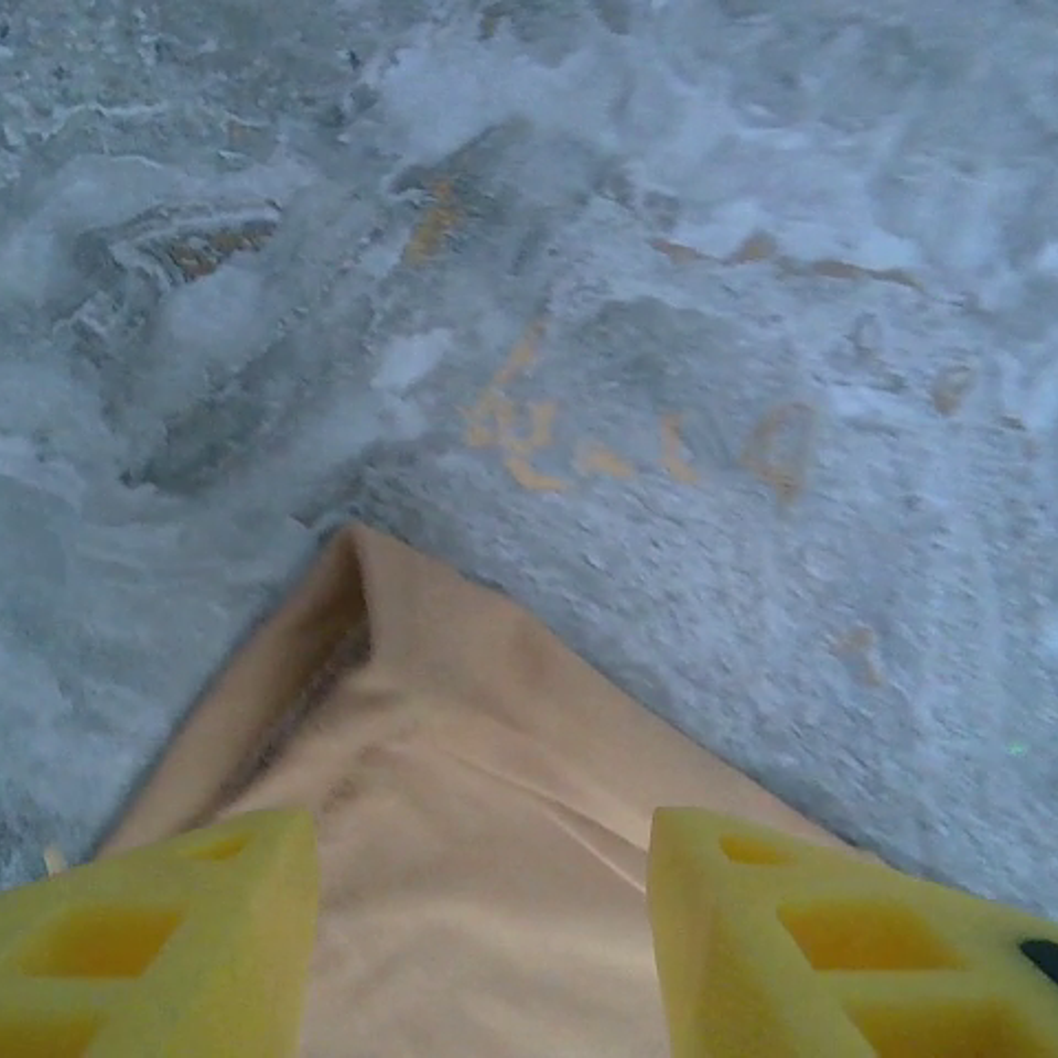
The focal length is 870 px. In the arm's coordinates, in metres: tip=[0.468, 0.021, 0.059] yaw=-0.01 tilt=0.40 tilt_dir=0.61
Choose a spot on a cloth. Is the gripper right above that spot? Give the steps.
Cloth: pixel (481, 781)
Where the gripper would land: (406, 727)
Gap right in the image ≈ 0.012 m
Gap up in the image ≈ -0.012 m
Image right, in the arm's axes = (cos(yaw), sin(yaw)) = (cos(-0.01), sin(-0.01)) = (1.000, -0.010)
Image up, in the arm's axes = (-sin(yaw), cos(yaw)) = (0.010, 1.000)
Move = gap right × image right + gap up × image up = 0.012 × (1.000, -0.010) + (-0.012) × (0.010, 1.000) = (0.012, -0.012) m
New position = tip + move = (0.468, 0.021) + (0.012, -0.012) = (0.480, 0.009) m
Distance to move = √(0.012² + (-0.012)²) = 0.017 m
Lined up (within 0.02 m)? 0.017 < 0.02, so yes
